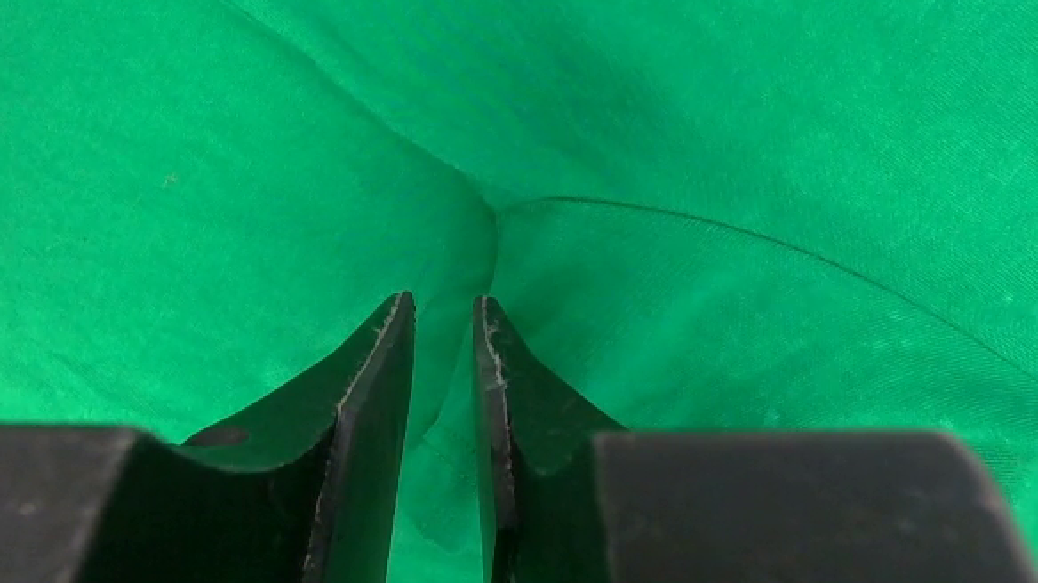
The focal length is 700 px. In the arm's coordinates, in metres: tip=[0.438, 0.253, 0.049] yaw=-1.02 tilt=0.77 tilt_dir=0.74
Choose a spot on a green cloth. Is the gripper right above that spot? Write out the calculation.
Green cloth: pixel (665, 73)
Where the gripper would land: (464, 288)
Offset right in the picture ≈ 0.046 m
Offset up in the picture ≈ 0.053 m
Picture right, in the arm's axes = (cos(yaw), sin(yaw)) = (cos(-1.02), sin(-1.02)) = (0.523, -0.852)
Picture up, in the arm's axes = (-sin(yaw), cos(yaw)) = (0.852, 0.523)
Move = offset right * picture right + offset up * picture up = 0.046 * (0.523, -0.852) + 0.053 * (0.852, 0.523) = (0.069, -0.011) m
Target = tip + move = (0.438, 0.253) + (0.069, -0.011) = (0.507, 0.242) m
Length of the move = sqrt(0.069^2 + (-0.011)^2) = 0.070 m
Lined up (within 0.02 m)? 0.070 >= 0.02, so no
